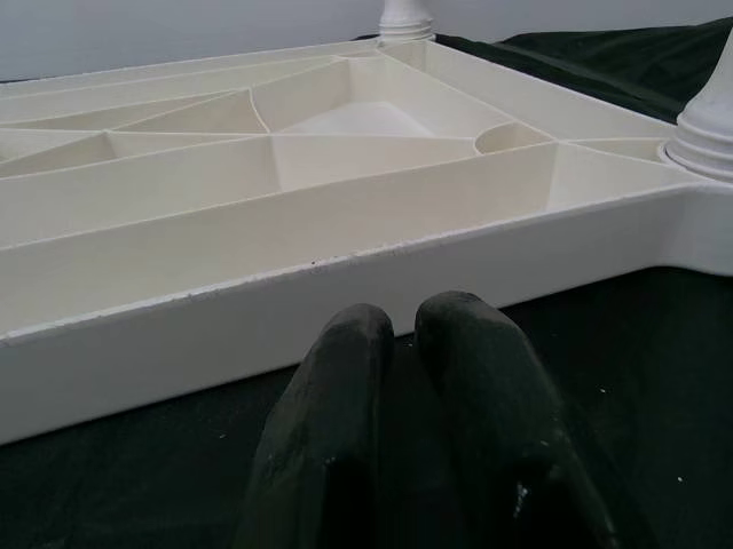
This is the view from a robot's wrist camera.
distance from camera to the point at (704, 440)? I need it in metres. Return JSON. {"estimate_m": 0.114}
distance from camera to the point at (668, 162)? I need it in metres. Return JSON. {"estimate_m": 0.149}
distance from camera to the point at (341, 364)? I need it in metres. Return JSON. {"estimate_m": 0.068}
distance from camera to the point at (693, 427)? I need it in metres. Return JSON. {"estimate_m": 0.117}
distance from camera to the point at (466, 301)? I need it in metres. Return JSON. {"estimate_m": 0.088}
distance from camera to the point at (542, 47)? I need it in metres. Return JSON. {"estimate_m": 0.518}
